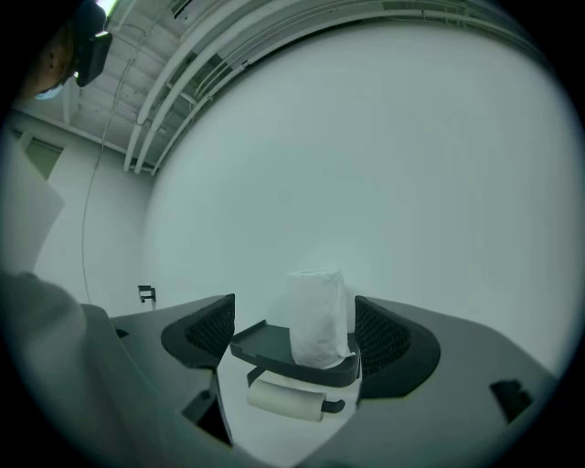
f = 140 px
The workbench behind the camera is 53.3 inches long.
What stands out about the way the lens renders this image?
The image has a strong fisheye look, with curved lines and dark rounded corners.
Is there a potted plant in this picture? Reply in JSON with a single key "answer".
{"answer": "no"}
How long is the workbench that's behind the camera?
The workbench is 53.3 inches long.
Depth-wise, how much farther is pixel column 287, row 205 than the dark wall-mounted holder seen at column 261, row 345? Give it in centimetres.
11.3
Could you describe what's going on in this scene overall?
Two gripper fingers with dark ridged pads are on either side of a white packet resting on a dark shelf against a pale wall. A white roll hangs beneath the shelf. Pipes and beams run across the ceiling above.
